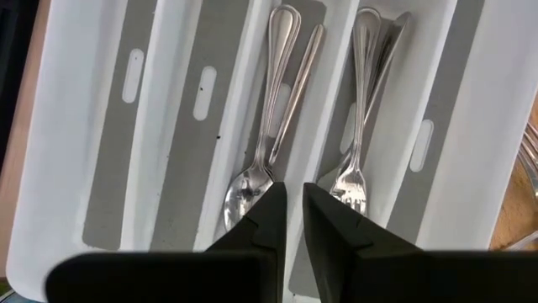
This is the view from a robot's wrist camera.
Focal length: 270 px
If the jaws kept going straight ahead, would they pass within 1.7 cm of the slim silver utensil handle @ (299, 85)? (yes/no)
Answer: no
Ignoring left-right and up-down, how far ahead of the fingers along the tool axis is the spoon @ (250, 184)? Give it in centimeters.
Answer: Close to 8.3 cm.
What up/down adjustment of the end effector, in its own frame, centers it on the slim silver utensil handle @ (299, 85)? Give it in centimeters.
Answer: You'd move 2.9 cm up.
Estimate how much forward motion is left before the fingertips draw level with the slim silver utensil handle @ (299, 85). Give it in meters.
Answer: About 0.118 m.
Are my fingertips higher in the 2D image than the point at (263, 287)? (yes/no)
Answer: Yes.
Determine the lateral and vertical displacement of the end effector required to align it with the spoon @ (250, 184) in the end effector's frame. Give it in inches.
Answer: Move the gripper 0.9 in left and 1.5 in down.
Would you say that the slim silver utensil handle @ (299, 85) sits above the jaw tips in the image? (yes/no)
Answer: Yes.
